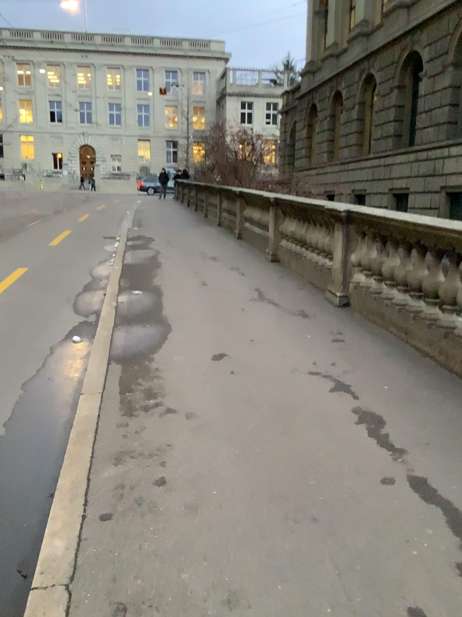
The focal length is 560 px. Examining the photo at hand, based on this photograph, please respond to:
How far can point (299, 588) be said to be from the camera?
205 centimetres

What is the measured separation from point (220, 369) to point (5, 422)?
155 cm

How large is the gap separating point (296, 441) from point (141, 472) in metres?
0.89

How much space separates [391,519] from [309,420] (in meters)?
1.03

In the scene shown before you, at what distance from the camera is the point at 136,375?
4155 millimetres

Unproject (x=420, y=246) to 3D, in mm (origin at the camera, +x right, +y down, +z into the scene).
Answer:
(1580, -517, 4644)

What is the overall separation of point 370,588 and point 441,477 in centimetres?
88

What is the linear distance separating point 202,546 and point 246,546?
0.18m

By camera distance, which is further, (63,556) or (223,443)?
(223,443)

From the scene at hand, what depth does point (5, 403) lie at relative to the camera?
383 centimetres

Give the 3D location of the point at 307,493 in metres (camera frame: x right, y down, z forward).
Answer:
(0.36, 0.88, 2.64)

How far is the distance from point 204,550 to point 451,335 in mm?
2702

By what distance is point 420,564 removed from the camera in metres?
2.17

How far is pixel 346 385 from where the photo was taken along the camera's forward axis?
390 cm

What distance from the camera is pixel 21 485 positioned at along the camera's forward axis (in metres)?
2.85

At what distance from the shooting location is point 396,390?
378 centimetres

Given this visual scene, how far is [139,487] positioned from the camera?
269cm

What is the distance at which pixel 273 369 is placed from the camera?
13.9ft

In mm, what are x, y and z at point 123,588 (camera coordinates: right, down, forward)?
(-395, 1027, 2045)
